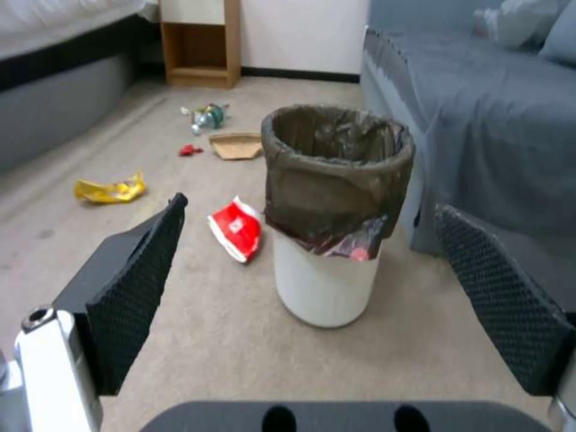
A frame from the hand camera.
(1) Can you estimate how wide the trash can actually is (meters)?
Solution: 0.211 m.
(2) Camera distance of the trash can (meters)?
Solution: 0.393 m.
